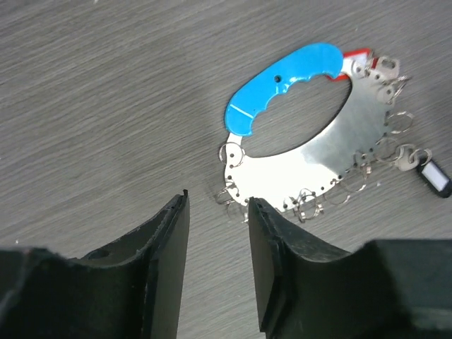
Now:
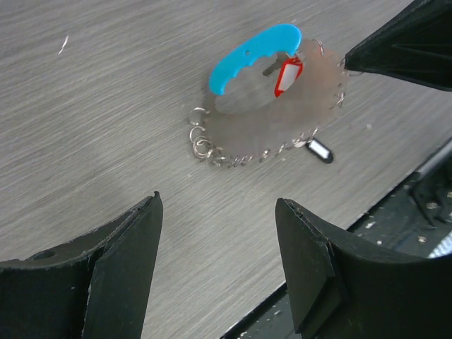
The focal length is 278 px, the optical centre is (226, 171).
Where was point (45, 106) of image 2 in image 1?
[76, 82]
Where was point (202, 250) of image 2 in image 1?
[248, 281]
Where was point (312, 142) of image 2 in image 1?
[427, 165]
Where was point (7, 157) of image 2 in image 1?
[33, 145]
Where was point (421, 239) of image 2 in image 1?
out of view
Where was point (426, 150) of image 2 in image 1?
out of view
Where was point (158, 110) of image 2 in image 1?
[220, 98]
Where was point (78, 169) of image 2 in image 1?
[112, 168]
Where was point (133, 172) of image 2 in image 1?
[177, 180]
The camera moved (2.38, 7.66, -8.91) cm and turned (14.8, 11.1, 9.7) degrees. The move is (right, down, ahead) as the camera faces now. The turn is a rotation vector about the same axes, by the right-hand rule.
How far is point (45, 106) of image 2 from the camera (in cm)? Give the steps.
Same point in image 1: (76, 82)
Lens distortion: small
Without the rotation = (76, 82) rotated by (-14.8, -11.1, -9.7) degrees = (-3, 183)
Disparity in y = 183 − 106 = 77 px
Pixels from centre = 183 − 171 = 12 px
Depth = (focal length × move down − pixels from centre × move ahead) / disparity = (278 × 7.66 − 12 × (-8.91)) / 77 = (2129.48 − (-106.92)) / 77 = 2236.4 / 77 = 29.0 cm
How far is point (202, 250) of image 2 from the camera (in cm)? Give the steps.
Same point in image 1: (248, 281)
Lens distortion: small
Without the rotation = (248, 281) rotated by (-14.8, -11.1, -9.7) degrees = (221, 373)
Disparity in y = 373 − 250 = 123 px
Pixels from centre = 373 − 171 = 202 px
Depth = (focal length × move down − pixels from centre × move ahead) / disparity = (278 × 7.66 − 202 × (-8.91)) / 123 = (2129.48 − (-1799.82)) / 123 = 3929.3 / 123 = 31.9 cm
